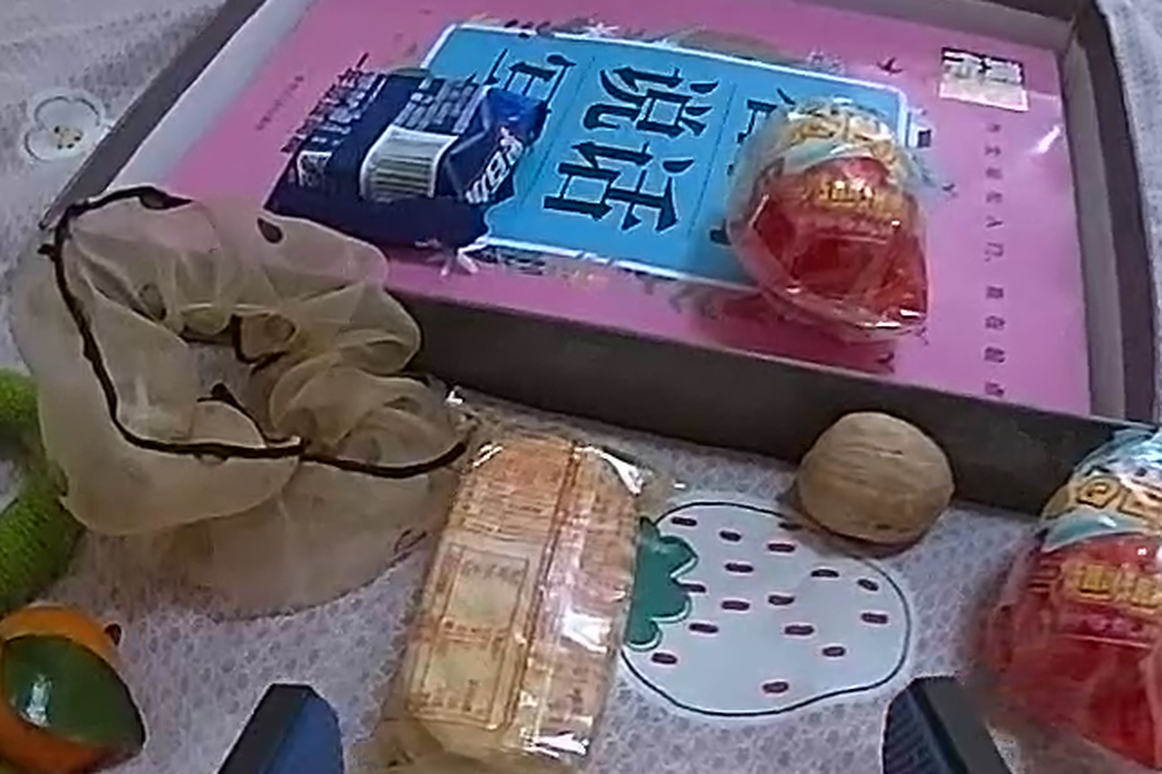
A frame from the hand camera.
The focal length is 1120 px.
1. Where would the walnut land, bottom or top, once the image is given a quarter-turn clockwise? Return JSON.
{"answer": "bottom"}
2. Which direction would be a mistaken instruction for sliding from the blue packet at (x=416, y=156) over to the walnut in this image, left or right? Return JSON.
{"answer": "left"}
3. Would swinging the camera right bring the shallow box at (x=1123, y=183) closer to the middle of the image? Return JSON.
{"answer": "yes"}
4. Which side, right or left, should the arm veer to avoid clipping the red snack bag at (x=1123, y=619)? Return JSON.
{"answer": "left"}
5. If a portrait-mode effect kept the foreground crisp and blurred the background, which of the biscuit pack or the blue packet at (x=416, y=156) would end up sharper? Return JSON.
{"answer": "the biscuit pack"}
